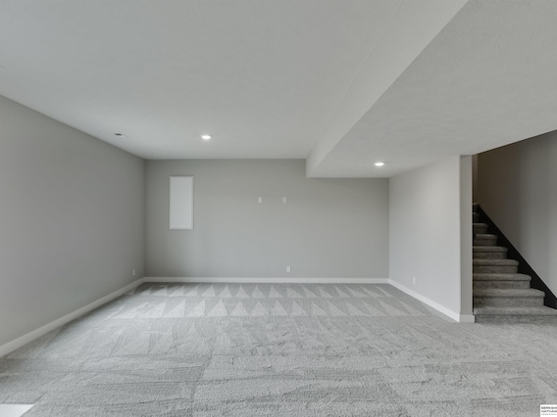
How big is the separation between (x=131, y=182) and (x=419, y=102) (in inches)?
212

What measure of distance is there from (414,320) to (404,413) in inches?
86.2

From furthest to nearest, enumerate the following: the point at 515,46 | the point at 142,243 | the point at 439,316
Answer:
the point at 142,243
the point at 439,316
the point at 515,46

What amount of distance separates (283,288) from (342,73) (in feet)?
14.4

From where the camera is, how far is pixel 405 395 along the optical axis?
2.42m

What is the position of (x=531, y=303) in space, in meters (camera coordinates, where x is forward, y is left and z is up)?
(4.27, -3.59, -1.36)

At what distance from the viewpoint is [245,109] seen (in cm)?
333

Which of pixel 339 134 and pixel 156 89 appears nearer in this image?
pixel 156 89

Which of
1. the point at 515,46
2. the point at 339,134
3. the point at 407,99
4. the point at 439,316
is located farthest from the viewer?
the point at 439,316

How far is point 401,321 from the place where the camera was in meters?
4.13

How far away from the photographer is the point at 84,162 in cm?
438

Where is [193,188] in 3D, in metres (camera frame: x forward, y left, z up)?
(6.46, 1.86, 0.44)

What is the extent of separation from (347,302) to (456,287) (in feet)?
5.36

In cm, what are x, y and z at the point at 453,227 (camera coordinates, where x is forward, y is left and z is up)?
(424, -247, -27)

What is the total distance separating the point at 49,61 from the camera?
2299 millimetres

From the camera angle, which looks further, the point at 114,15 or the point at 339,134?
the point at 339,134

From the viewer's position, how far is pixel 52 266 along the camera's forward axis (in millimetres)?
3714

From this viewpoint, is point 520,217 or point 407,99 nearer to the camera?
point 407,99

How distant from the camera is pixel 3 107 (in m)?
3.02

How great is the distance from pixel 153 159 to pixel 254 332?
450 cm

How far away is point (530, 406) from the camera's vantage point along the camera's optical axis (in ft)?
7.52

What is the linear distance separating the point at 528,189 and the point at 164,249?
21.8ft

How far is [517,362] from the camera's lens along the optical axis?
9.72 feet
